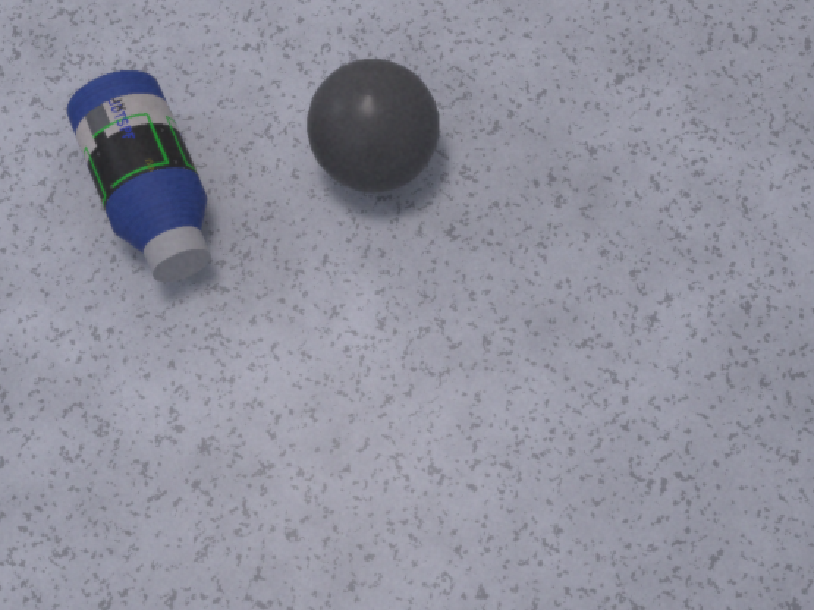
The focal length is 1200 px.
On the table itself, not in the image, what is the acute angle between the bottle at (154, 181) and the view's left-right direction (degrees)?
66
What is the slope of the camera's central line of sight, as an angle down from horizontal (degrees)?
70
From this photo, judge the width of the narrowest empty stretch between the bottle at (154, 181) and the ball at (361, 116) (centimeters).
5.7
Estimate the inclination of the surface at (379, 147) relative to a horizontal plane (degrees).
48
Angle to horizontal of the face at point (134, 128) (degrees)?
12
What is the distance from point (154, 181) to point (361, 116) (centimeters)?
10.5
